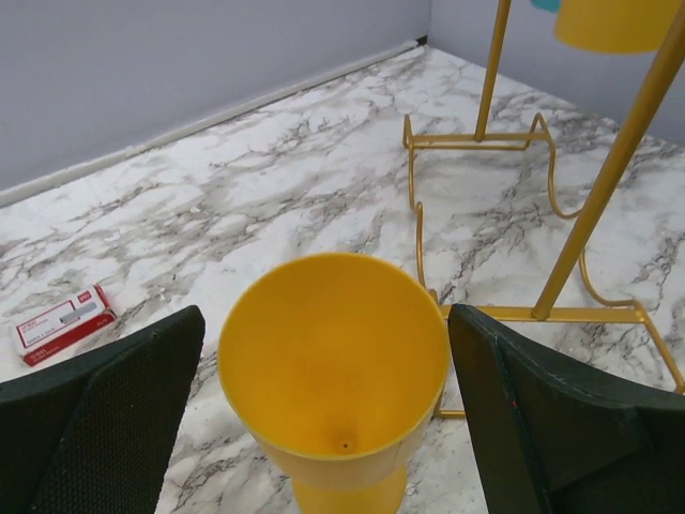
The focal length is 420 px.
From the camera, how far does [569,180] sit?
0.47m

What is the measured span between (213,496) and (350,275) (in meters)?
0.19

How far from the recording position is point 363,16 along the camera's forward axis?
671 mm

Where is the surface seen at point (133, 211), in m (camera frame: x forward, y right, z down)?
(0.453, -0.232, -0.056)

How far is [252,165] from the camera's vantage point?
504mm

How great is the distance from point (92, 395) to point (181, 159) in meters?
0.49

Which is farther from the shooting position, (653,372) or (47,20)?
(47,20)

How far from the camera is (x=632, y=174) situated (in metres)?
0.48

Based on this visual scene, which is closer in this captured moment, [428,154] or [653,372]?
[653,372]

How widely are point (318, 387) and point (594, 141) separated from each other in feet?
1.63

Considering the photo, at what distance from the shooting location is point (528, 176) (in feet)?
1.57

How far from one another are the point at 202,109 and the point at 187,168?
0.14m

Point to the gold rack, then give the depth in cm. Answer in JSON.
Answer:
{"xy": [602, 198], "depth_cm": 21.2}

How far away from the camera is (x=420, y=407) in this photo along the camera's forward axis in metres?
0.18

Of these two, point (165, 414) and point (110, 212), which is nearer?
point (165, 414)

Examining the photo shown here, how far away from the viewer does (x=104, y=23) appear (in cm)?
46.1

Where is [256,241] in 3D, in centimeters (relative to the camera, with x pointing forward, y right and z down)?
(41.7, -8.9, -2.1)

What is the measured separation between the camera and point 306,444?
0.22 meters
